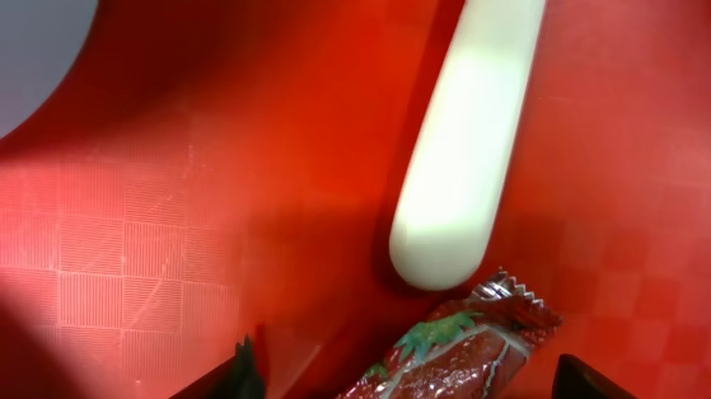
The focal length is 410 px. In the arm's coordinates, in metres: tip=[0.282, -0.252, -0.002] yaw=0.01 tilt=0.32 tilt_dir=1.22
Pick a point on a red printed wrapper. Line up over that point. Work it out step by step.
Red printed wrapper: pixel (439, 362)
Where the gripper would land: (403, 375)
Error right in the picture ≈ 0.008 m
Error up in the picture ≈ 0.006 m
Picture right, in the arm's axes = (cos(yaw), sin(yaw)) = (cos(0.01), sin(0.01)) = (1.000, 0.010)
Picture up, in the arm's axes = (-sin(yaw), cos(yaw)) = (-0.010, 1.000)
Move = error right × picture right + error up × picture up = 0.008 × (1.000, 0.010) + 0.006 × (-0.010, 1.000) = (0.008, 0.006) m
Goal = tip + move = (0.282, -0.252) + (0.008, 0.006) = (0.290, -0.246) m
Distance to move = √(0.008² + 0.006²) = 0.010 m
Lined up before the move (within 0.02 m)? 0.010 < 0.02, so yes
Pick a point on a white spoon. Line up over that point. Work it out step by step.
White spoon: pixel (464, 141)
Where the gripper would land: (403, 375)
Error right in the picture ≈ 0.013 m
Error up in the picture ≈ 0.053 m
Picture right, in the arm's axes = (cos(yaw), sin(yaw)) = (cos(0.01), sin(0.01)) = (1.000, 0.010)
Picture up, in the arm's axes = (-sin(yaw), cos(yaw)) = (-0.010, 1.000)
Move = error right × picture right + error up × picture up = 0.013 × (1.000, 0.010) + 0.053 × (-0.010, 1.000) = (0.012, 0.053) m
Goal = tip + move = (0.282, -0.252) + (0.012, 0.053) = (0.294, -0.199) m
Distance to move = √(0.012² + 0.053²) = 0.054 m
Lined up before the move (within 0.02 m)? 0.054 ≥ 0.02, so no
